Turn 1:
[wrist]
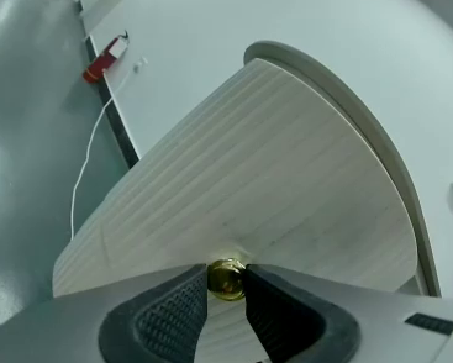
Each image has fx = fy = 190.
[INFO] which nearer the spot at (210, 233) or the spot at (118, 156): spot at (210, 233)
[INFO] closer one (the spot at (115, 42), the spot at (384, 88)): spot at (384, 88)
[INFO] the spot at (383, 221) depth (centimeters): 9.5
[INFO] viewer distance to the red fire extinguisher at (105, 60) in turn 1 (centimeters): 108.3
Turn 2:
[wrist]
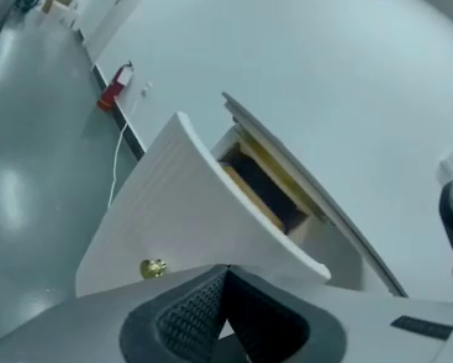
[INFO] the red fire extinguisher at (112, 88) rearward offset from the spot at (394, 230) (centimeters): 63.4
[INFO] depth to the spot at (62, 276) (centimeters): 54.1
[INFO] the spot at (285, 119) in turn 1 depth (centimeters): 10.1
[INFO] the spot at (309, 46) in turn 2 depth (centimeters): 84.5
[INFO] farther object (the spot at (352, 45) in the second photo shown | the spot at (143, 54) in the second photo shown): spot at (143, 54) in the second photo shown
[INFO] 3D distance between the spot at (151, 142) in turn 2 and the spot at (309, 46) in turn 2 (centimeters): 118.1
